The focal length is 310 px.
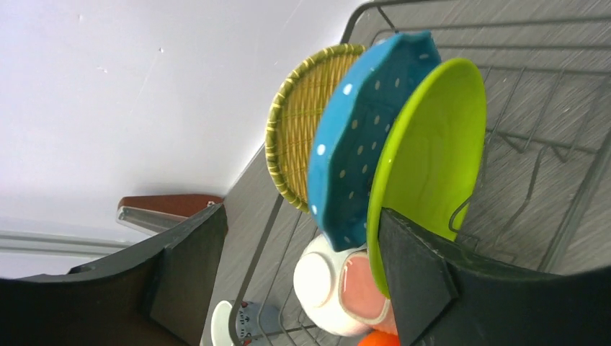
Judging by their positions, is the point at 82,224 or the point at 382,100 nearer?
the point at 382,100

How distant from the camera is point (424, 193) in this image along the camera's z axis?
0.686 feet

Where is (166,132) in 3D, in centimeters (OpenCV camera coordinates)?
(-25.4, -7.5, 56.4)

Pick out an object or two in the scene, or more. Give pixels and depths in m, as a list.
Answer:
- white bowl (317, 281): 0.312 m
- blue plate (360, 122): 0.204 m
- woven plate (299, 137): 0.303 m
- green plate (432, 151): 0.204 m

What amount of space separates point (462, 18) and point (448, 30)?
19mm

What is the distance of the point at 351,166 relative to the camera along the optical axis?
0.214 meters

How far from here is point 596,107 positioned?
25.1 centimetres

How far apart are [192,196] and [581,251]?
0.627 m

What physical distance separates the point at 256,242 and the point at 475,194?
1.254ft

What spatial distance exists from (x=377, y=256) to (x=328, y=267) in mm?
164

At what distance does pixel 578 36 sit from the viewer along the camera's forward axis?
10.68 inches

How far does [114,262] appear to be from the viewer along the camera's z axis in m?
0.079

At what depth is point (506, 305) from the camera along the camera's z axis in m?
0.055

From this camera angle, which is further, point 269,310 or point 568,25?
point 269,310

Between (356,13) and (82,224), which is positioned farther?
(82,224)

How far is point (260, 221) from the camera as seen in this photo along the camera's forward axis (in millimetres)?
575

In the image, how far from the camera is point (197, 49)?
1.576ft

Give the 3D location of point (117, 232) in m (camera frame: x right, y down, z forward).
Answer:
(-0.428, 0.133, 0.700)
